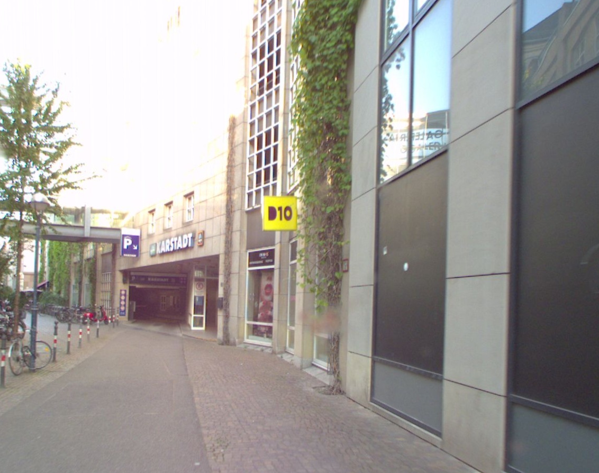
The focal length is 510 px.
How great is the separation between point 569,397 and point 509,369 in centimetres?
64

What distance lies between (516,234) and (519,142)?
2.42ft

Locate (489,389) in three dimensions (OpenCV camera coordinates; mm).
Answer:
(1580, 1319, 4706)

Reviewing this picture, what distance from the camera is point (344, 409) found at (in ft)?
23.9

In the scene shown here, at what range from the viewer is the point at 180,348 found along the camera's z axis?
1565 cm

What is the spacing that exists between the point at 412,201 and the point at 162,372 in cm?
654

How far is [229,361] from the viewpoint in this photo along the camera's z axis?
12688 millimetres

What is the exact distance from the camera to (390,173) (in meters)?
7.30

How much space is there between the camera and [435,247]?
5922mm

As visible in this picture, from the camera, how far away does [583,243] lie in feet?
13.1

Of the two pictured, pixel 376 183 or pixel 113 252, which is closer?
pixel 376 183

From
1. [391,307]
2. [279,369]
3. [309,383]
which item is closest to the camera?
[391,307]

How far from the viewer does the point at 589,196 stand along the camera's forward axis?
3.98 meters

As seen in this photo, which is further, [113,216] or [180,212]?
[113,216]

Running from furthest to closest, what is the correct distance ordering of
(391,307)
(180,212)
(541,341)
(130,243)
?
(130,243), (180,212), (391,307), (541,341)

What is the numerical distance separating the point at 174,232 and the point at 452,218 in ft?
61.7

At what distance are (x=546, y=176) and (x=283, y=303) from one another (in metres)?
11.1

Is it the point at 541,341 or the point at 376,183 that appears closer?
the point at 541,341

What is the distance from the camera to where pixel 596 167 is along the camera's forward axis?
3939 millimetres

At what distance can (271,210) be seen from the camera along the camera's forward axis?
12478 mm

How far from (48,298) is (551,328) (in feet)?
149

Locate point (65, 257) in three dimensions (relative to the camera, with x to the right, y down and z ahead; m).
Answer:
(-21.11, 1.75, 43.16)

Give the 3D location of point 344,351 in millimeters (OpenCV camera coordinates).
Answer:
(693, 1910, 8775)
